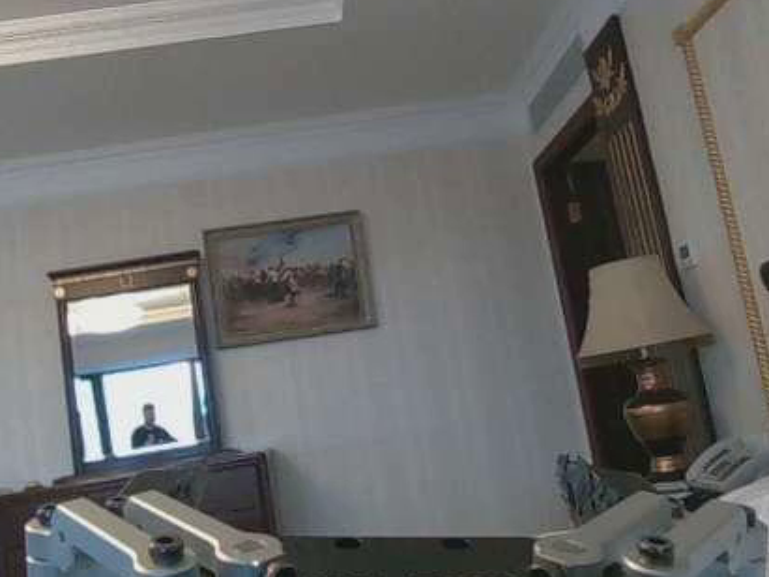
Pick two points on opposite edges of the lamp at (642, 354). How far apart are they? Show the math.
True size ~ 57.9 cm
Edge pixels: (632, 432), (656, 257)
Size in pixels = sqrt((656 - 632)**2 + (432 - 257)**2) = 177 px
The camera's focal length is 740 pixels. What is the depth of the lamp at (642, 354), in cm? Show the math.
Distance = focal length * true size / size in pixels = 740 * 57.9 / 177 = 242.1 cm
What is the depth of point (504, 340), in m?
3.736
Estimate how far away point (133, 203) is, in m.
3.740
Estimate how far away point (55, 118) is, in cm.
333.0
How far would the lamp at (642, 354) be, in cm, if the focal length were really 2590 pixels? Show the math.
Distance = focal length * true size / size in pixels = 2590 * 57.9 / 177 = 847.2 cm
